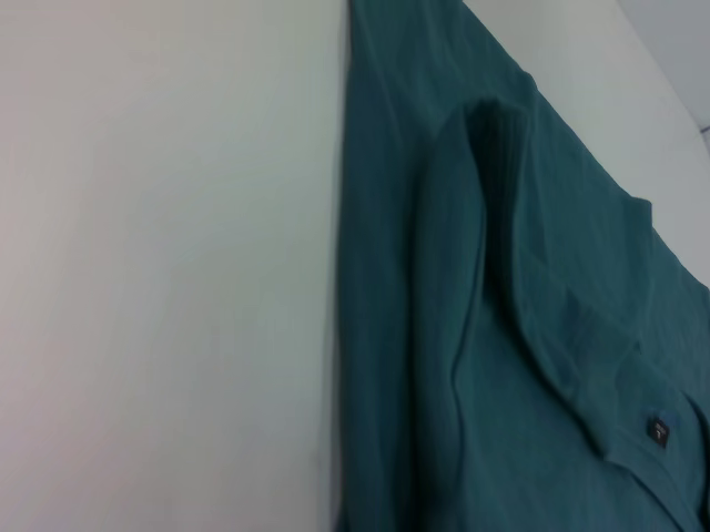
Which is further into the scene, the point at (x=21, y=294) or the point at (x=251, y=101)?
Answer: the point at (x=251, y=101)
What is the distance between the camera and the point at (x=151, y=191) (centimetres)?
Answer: 19.0 cm
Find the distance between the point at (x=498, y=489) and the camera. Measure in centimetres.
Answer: 26.0 cm
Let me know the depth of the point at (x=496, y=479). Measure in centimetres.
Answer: 26.1 cm
